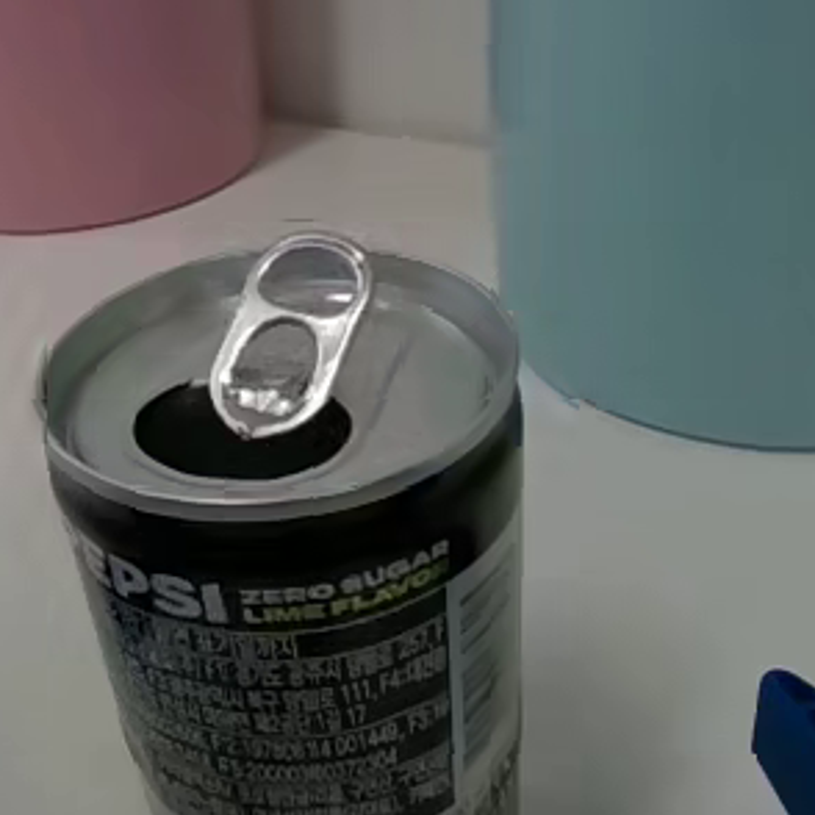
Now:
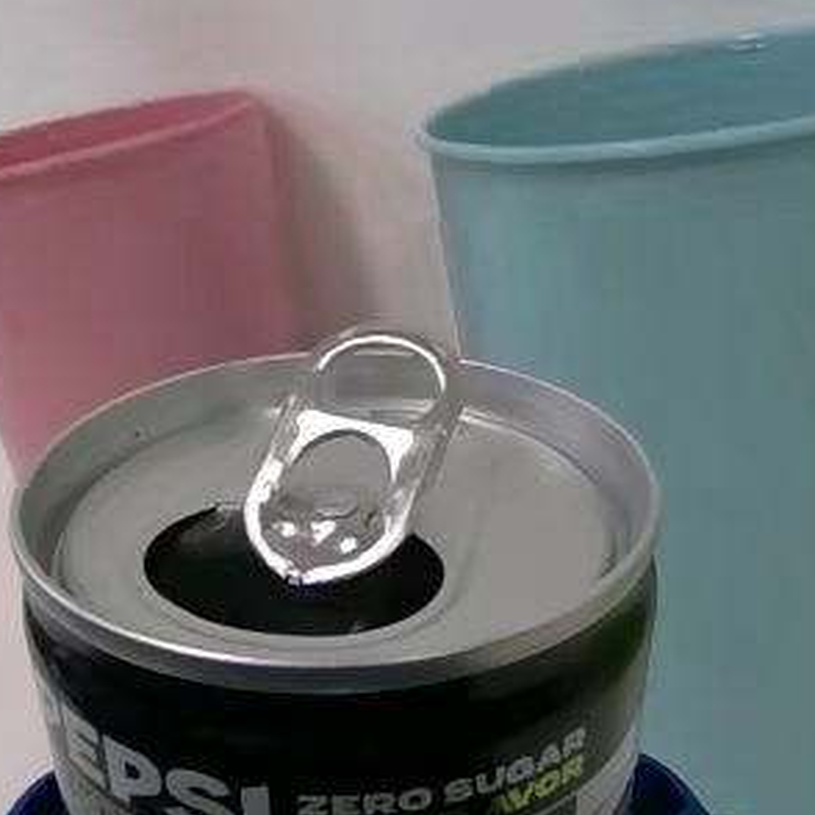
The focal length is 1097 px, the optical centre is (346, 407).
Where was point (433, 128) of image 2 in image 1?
out of view
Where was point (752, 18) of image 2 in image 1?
out of view
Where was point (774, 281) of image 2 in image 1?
out of view
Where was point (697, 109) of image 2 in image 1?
out of view
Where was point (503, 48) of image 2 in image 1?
out of view
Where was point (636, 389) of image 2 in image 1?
out of view
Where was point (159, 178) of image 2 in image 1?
out of view
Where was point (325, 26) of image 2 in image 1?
out of view
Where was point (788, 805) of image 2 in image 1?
out of view
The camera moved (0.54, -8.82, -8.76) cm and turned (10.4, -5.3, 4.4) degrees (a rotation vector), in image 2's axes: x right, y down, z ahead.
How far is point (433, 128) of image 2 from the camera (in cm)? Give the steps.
Same point in image 1: out of view, so can't triangulate
Depth ≈ 33.9 cm
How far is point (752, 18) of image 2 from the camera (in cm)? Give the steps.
Same point in image 1: out of view, so can't triangulate
Depth ≈ 37.4 cm
